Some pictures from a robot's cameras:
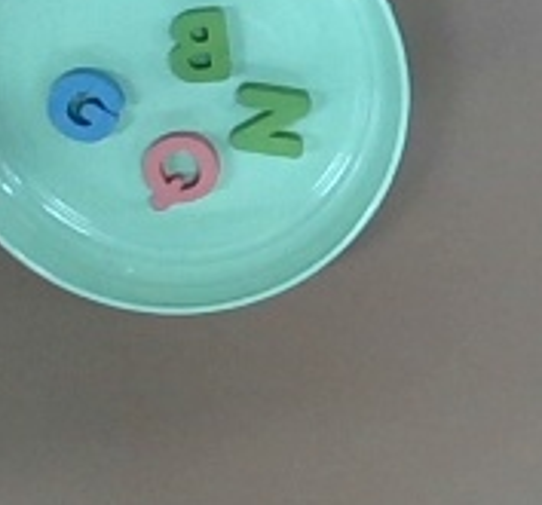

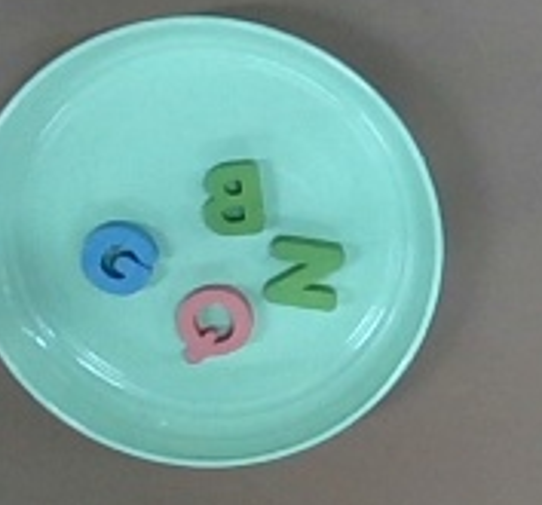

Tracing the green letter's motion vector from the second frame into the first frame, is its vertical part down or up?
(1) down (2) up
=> (2) up
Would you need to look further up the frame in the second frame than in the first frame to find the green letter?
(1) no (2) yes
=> (1) no
